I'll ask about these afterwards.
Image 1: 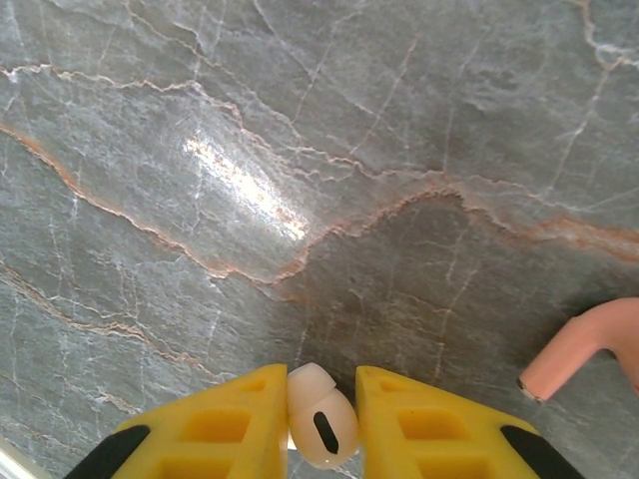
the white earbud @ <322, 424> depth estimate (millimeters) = 85
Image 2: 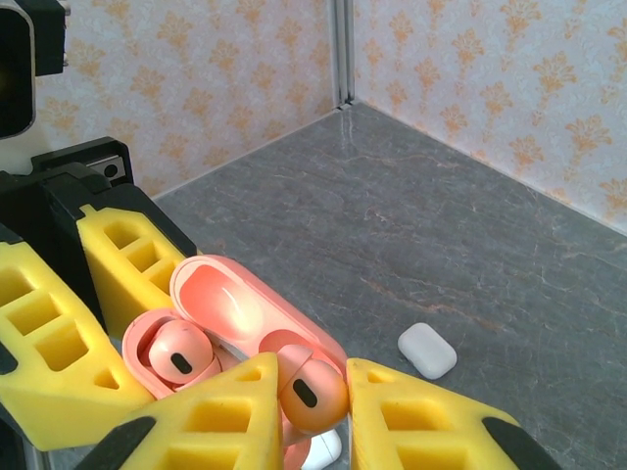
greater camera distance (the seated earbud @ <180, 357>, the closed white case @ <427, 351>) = closed white case
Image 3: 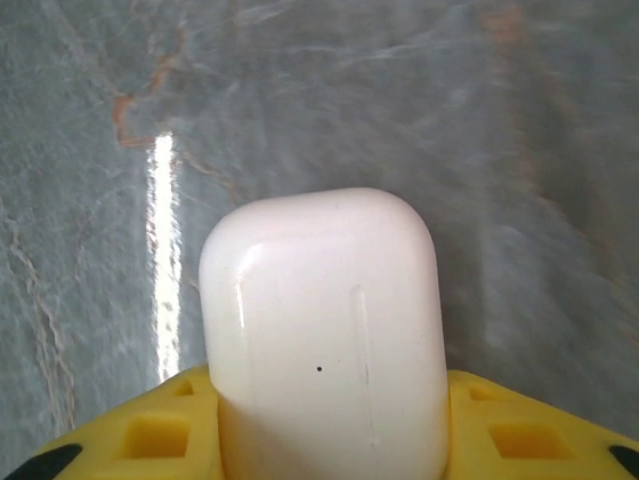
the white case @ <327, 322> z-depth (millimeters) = 75
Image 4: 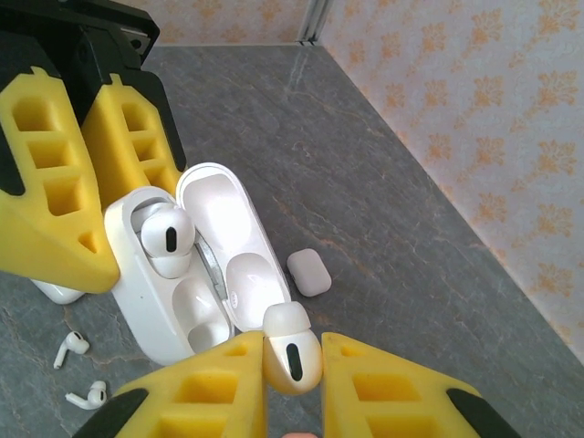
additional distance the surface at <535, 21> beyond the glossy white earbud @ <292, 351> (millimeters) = 407
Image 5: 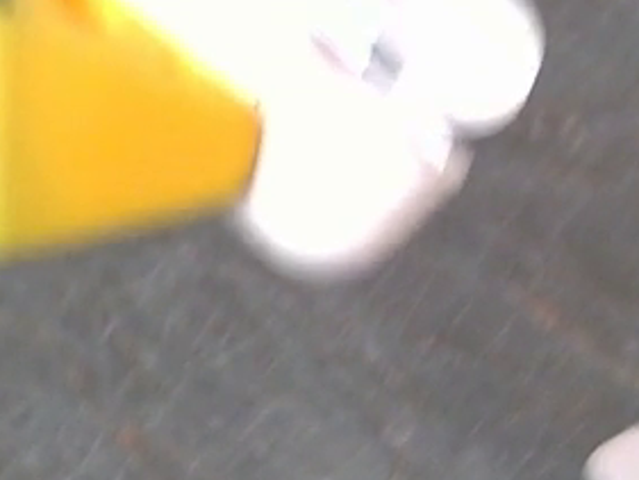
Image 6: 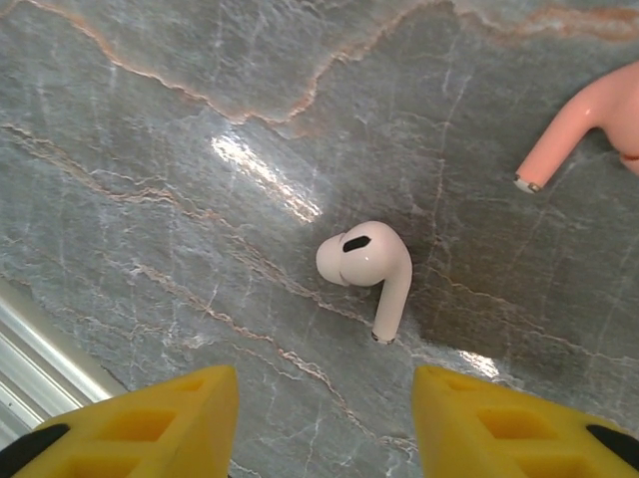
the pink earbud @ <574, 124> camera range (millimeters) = 76
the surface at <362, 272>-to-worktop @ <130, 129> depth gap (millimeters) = 26
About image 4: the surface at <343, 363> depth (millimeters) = 73
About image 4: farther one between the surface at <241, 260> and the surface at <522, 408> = surface at <522, 408>
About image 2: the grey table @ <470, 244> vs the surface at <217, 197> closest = grey table @ <470, 244>
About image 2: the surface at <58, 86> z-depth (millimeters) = 560
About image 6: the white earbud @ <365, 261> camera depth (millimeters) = 89
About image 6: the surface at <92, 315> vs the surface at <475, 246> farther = surface at <92, 315>
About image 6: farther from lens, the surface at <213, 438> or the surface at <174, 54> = surface at <174, 54>
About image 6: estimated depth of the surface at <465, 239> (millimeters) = 94
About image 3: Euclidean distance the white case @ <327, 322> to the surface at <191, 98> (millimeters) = 74
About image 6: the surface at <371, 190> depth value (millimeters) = 98
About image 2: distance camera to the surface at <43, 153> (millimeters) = 145
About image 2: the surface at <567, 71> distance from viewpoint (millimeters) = 501
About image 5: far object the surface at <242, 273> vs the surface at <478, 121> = surface at <242, 273>
